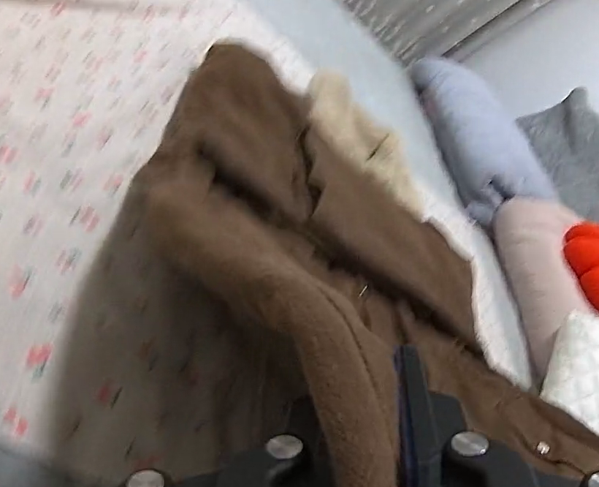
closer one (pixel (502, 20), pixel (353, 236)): Pixel (353, 236)
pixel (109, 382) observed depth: 23.1 centimetres
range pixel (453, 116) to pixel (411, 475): 145.6 centimetres
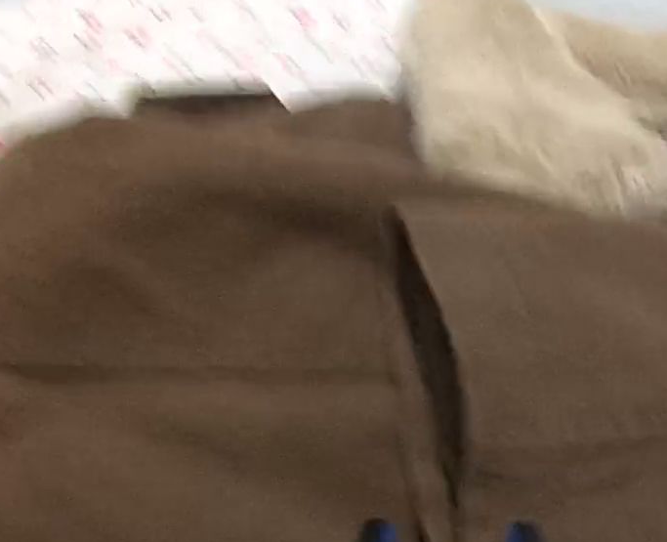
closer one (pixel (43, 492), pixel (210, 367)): Pixel (43, 492)
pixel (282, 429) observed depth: 14.5 centimetres
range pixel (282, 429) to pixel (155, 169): 8.9 centimetres
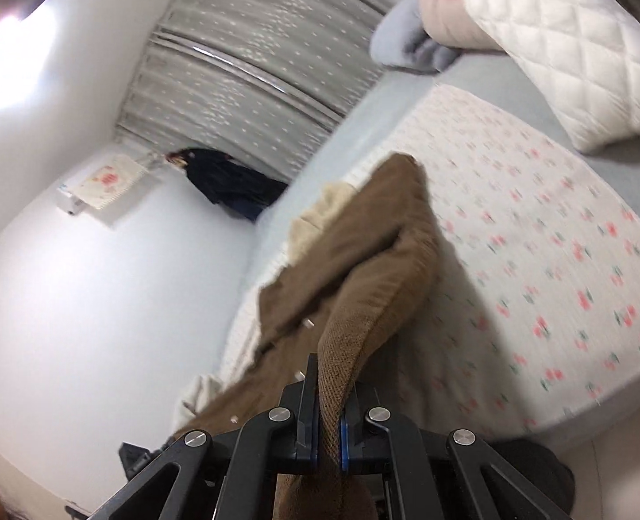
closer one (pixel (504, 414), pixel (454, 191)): Pixel (504, 414)
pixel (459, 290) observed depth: 25.4 centimetres
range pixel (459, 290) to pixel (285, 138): 244.8 centimetres
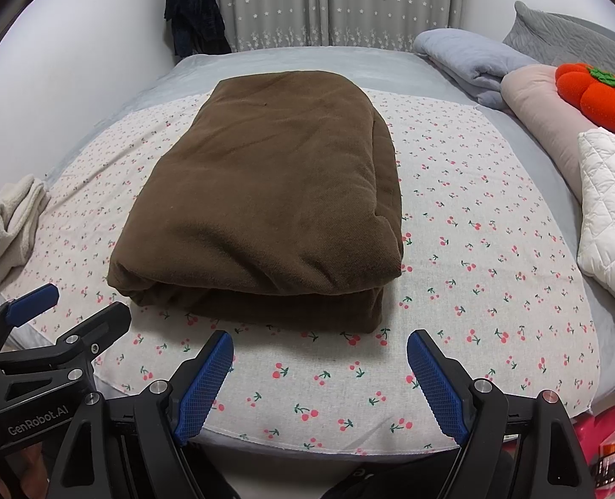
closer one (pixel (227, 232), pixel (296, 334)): Pixel (227, 232)
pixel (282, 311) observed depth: 23.0 centimetres
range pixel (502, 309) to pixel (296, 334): 21.5 centimetres
